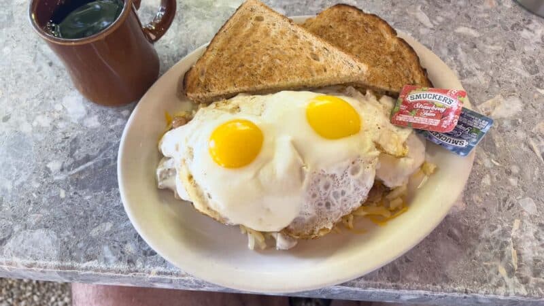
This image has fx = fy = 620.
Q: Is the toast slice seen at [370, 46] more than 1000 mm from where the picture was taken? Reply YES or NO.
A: NO
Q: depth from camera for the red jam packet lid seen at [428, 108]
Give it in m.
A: Estimated at 0.467 m.
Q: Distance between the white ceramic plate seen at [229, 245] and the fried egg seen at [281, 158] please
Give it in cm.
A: approx 8.1 cm
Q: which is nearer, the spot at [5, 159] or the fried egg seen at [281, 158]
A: That's the fried egg seen at [281, 158].
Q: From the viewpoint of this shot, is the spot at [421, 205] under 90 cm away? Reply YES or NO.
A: YES
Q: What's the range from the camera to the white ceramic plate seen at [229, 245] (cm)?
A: 45.3 cm or so.
